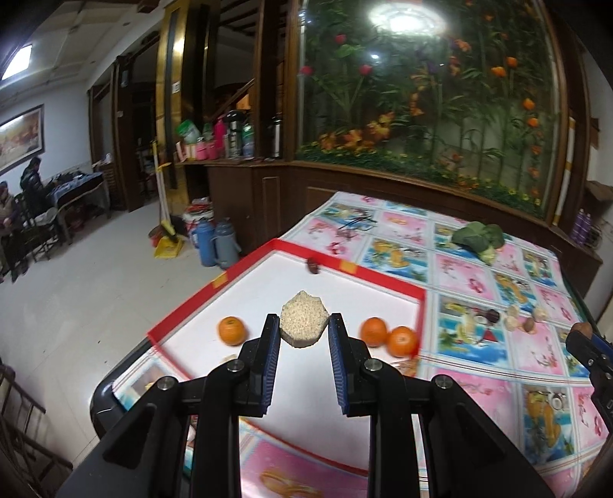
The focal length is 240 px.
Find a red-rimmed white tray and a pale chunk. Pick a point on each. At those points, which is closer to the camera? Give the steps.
Red-rimmed white tray: pixel (303, 415), depth: about 18.0 cm
Pale chunk: pixel (305, 317), depth: about 11.7 cm
Depths: 11.7 < 18.0
Closer to the camera: pale chunk
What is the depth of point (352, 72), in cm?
105.9
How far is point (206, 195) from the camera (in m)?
1.99
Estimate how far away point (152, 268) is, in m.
1.67
